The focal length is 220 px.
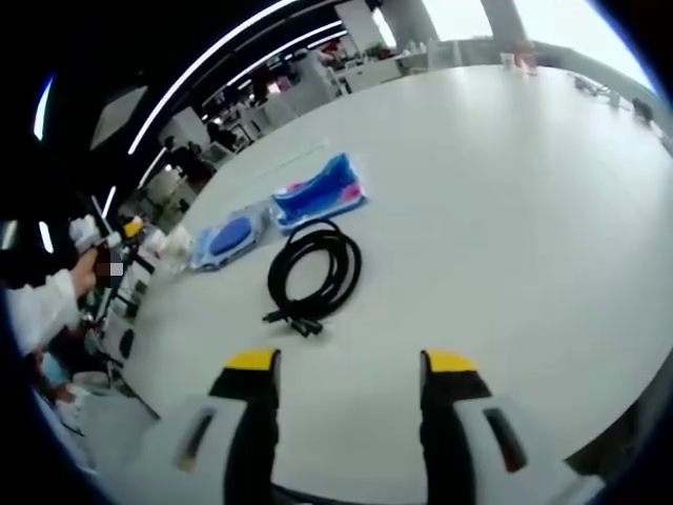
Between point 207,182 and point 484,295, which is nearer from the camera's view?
point 484,295

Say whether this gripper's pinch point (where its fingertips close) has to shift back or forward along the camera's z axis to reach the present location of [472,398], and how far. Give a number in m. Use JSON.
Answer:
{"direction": "back", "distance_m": 0.069}

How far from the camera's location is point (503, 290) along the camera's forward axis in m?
0.134

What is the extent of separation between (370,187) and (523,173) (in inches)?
7.93

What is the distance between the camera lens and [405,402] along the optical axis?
0.396ft

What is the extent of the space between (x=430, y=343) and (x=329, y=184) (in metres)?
0.236

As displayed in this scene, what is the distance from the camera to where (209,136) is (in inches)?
85.66

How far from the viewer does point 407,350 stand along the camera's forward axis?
144 mm

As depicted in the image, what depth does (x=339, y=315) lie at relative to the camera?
187mm

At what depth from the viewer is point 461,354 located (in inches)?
4.91

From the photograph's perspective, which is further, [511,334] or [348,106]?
[348,106]

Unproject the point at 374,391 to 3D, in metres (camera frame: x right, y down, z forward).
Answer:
(0.021, 0.097, 0.134)

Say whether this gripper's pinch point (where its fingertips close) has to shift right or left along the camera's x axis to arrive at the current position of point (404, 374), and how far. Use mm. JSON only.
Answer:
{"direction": "right", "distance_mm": 29}

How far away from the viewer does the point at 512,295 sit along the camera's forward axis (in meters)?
0.128

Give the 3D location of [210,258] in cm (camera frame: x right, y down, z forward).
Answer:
(-25.3, 0.5, 35.7)

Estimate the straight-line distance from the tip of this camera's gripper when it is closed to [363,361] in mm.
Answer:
35

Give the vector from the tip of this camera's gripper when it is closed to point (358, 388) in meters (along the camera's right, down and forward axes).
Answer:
(-0.002, 0.042, 0.013)

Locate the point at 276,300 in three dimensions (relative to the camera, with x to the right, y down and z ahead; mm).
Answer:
(-72, 46, 216)

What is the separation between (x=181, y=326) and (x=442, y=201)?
438mm

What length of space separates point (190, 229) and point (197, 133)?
17.689 feet

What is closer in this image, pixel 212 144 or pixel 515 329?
pixel 515 329

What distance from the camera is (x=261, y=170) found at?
1.833ft

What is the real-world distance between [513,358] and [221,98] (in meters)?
4.008

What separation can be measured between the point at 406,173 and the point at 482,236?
0.465 feet

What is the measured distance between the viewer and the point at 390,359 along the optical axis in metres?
0.145

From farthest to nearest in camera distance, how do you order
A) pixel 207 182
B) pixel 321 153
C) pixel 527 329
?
pixel 207 182 > pixel 321 153 > pixel 527 329

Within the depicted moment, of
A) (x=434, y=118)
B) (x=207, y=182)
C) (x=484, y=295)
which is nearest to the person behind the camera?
(x=484, y=295)
